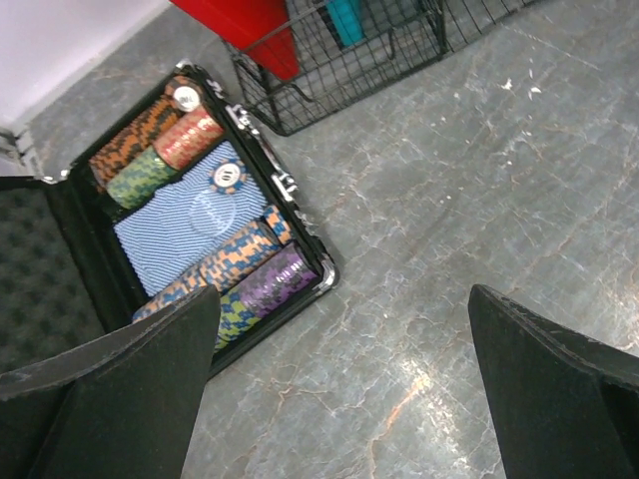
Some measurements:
Order point (70, 41) and point (484, 20) by distance to the camera: which is closest?
Point (484, 20).
Checking: how far is point (513, 266) from my camera right now?
~35.7 cm.
How far is it from point (51, 267) over to point (513, 266)?
~45.1 cm.
How far apart, point to point, are point (484, 20) and point (208, 77)?
~29.1 cm.
Tell me if point (594, 432) is farther away than point (208, 77). (Y/N)
N.
